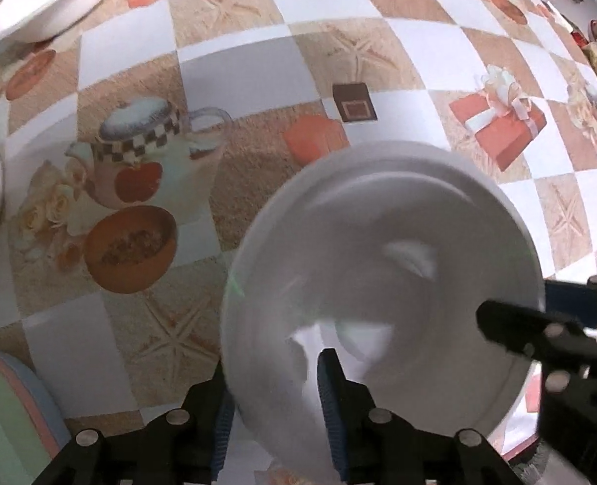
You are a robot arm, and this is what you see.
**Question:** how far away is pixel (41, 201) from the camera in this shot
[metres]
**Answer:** 0.12 m

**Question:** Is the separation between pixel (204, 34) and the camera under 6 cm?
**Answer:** Nope

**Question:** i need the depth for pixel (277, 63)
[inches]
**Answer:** 6 in

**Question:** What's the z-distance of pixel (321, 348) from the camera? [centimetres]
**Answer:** 12 cm

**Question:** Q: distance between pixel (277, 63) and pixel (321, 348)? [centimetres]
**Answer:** 14 cm

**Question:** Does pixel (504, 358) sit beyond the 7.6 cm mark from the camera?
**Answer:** Yep

